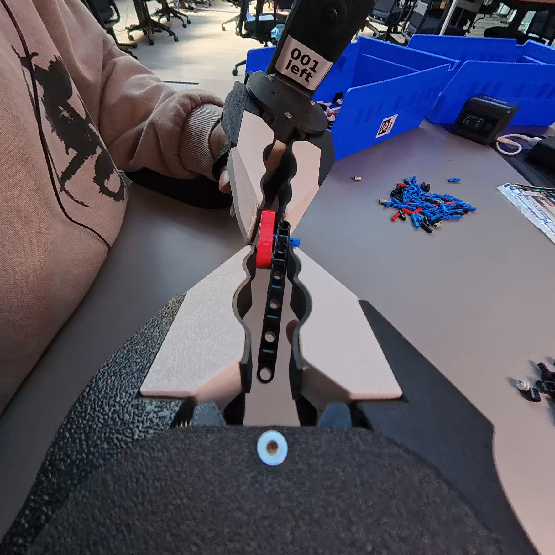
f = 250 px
Seen from the camera, which is farther off, the spot at pixel x=122, y=60 or the spot at pixel x=140, y=301? -> The spot at pixel x=122, y=60
How far do you reckon the spot at pixel x=301, y=415 is from the spot at pixel x=9, y=404? -> 20.1 cm
How far from the camera would you say the spot at pixel x=356, y=384 is? -> 6.6 cm
